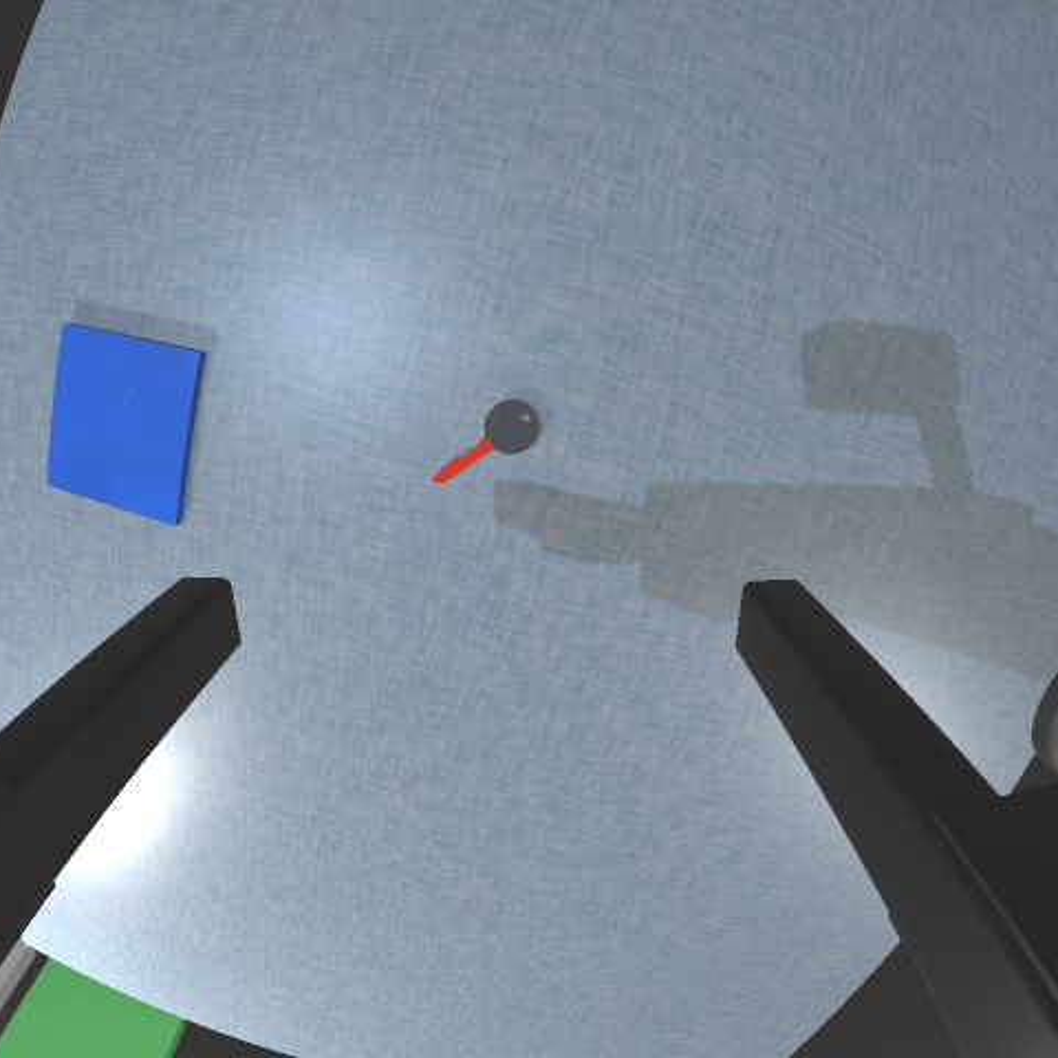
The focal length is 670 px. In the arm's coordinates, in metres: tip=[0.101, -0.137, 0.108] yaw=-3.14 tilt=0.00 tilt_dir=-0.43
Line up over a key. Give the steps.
Key: at (499, 435)
Where the gripper would land: (508, 463)
Offset right in the image: about -0.004 m
Offset up in the image: about 0.012 m
Image right, in the arm's axes = (cos(yaw), sin(yaw)) = (cos(-3.14), sin(-3.14)) = (-1.000, -0.002)
Image up, in the arm's axes = (-sin(yaw), cos(yaw)) = (0.002, -1.000)
Move = offset right * image right + offset up * image up = -0.004 * (-1.000, -0.002) + 0.012 * (0.002, -1.000) = (0.004, -0.012) m
Target = tip + move = (0.101, -0.137) + (0.004, -0.012) = (0.105, -0.149) m
Distance to move = sqrt(0.004^2 + (-0.012)^2) = 0.013 m
Lined up before the move (within 0.02 m)? 0.013 < 0.02, so yes
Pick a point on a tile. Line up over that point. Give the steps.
Tile: at (124, 419)
Where the gripper would land: (508, 463)
Offset right in the image: about -0.179 m
Offset up in the image: about 0.024 m
Image right, in the arm's axes = (cos(yaw), sin(yaw)) = (cos(-3.14), sin(-3.14)) = (-1.000, -0.002)
Image up, in the arm's axes = (-sin(yaw), cos(yaw)) = (0.002, -1.000)
Move = offset right * image right + offset up * image up = -0.179 * (-1.000, -0.002) + 0.024 * (0.002, -1.000) = (0.179, -0.024) m
Target = tip + move = (0.101, -0.137) + (0.179, -0.024) = (0.280, -0.161) m
Distance to move = sqrt(0.179^2 + (-0.024)^2) = 0.181 m
Lined up before the move (within 0.02 m)? 0.181 >= 0.02, so no
